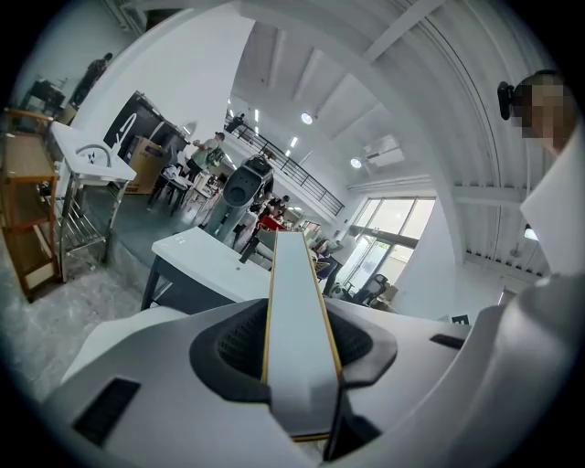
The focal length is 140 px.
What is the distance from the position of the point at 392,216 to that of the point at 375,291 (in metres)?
3.51

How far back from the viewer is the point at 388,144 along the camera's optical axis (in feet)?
12.09

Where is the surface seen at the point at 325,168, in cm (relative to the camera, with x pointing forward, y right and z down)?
(662.7, 174.9, -310.1)

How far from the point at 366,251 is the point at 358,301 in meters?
2.84

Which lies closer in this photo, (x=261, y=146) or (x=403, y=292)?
(x=403, y=292)

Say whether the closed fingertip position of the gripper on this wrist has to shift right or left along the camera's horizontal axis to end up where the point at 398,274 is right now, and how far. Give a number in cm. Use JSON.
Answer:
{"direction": "right", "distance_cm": 294.5}

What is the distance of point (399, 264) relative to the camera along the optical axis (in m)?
3.30

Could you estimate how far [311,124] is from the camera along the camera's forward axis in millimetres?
4876

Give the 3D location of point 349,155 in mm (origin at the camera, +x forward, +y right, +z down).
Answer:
(5474, 2587, -3276)

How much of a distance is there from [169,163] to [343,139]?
584.1 cm

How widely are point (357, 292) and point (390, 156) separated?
4.73m

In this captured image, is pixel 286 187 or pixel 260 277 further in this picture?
pixel 286 187

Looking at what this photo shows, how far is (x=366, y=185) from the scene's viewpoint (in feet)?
18.81

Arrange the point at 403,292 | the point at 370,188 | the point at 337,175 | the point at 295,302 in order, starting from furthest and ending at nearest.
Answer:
the point at 337,175
the point at 370,188
the point at 403,292
the point at 295,302

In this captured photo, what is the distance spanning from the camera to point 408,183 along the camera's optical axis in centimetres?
375.7

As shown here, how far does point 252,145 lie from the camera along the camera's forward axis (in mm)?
5991

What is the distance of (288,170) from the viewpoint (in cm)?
642.9

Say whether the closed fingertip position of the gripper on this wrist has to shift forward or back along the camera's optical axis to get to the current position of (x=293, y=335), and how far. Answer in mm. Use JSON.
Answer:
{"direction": "back", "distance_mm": 36}

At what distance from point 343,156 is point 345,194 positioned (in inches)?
77.69

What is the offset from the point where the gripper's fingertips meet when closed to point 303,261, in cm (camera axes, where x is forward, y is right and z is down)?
(0.4, 0.2, -2.6)

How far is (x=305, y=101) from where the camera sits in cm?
383.2

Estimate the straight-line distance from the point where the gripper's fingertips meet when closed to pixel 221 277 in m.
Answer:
0.57

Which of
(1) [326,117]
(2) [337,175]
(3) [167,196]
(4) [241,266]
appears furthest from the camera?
(2) [337,175]

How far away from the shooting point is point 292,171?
21.136ft

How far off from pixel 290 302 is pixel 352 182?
7.87 m

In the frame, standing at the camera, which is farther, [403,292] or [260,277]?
[403,292]

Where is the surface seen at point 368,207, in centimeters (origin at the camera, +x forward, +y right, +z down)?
(601.0, 366.3, -104.6)
